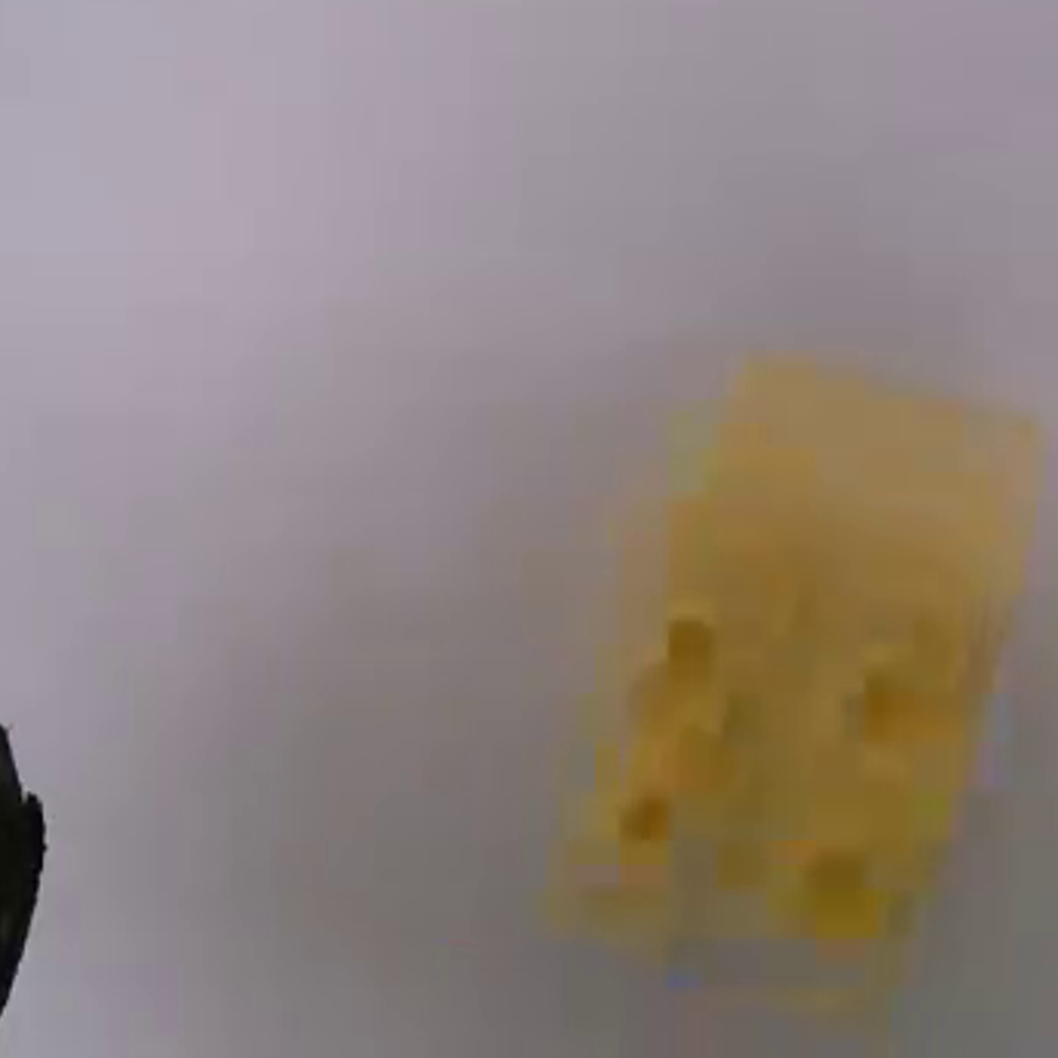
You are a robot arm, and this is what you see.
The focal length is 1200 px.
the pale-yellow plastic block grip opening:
1.5 inches
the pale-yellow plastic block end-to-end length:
2.6 inches
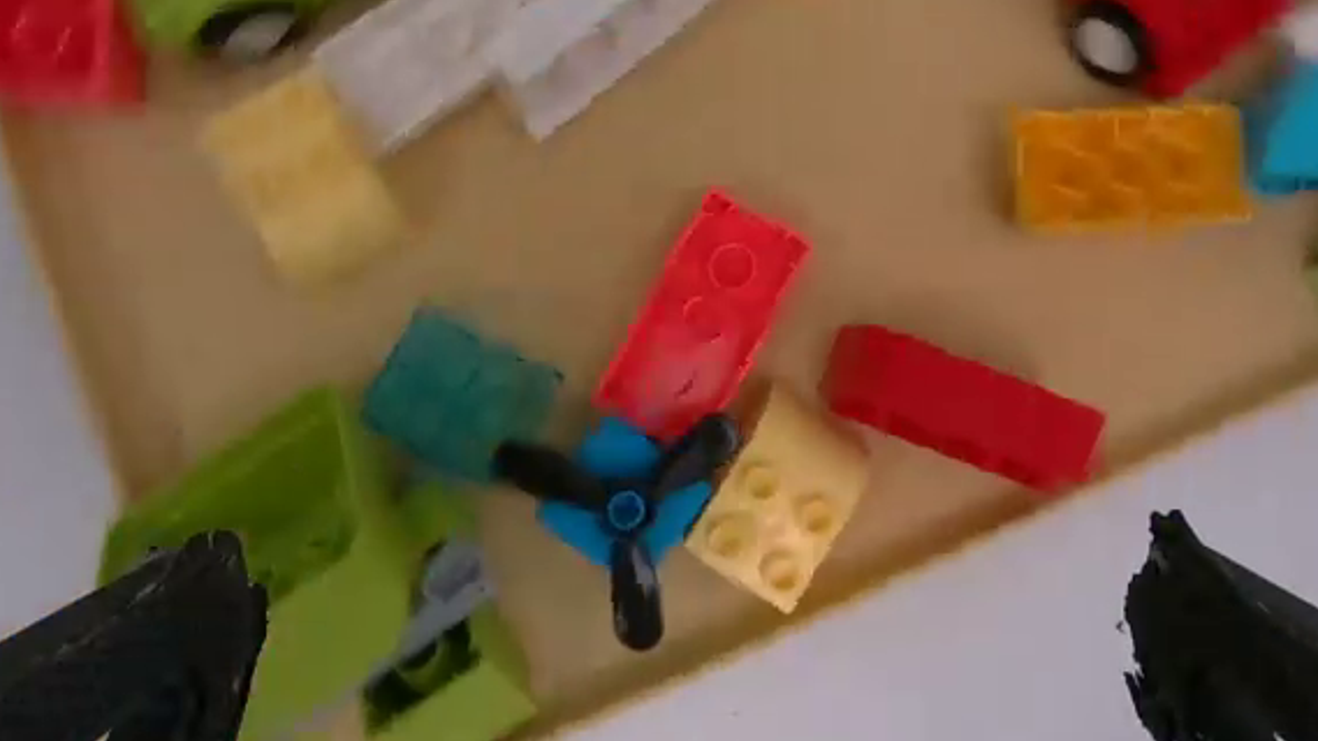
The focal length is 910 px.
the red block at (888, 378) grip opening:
0.9 inches
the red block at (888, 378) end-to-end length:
2.7 inches
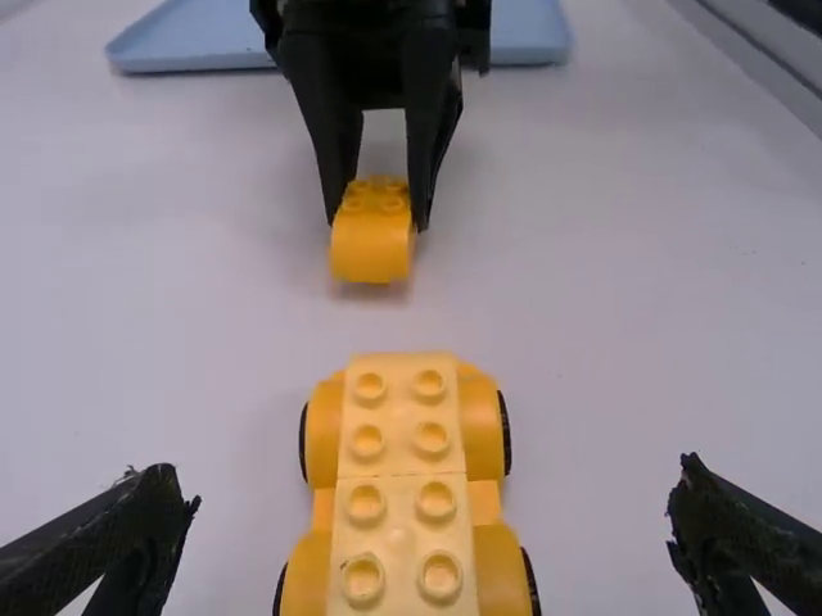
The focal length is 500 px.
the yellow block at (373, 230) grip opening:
1.3 inches
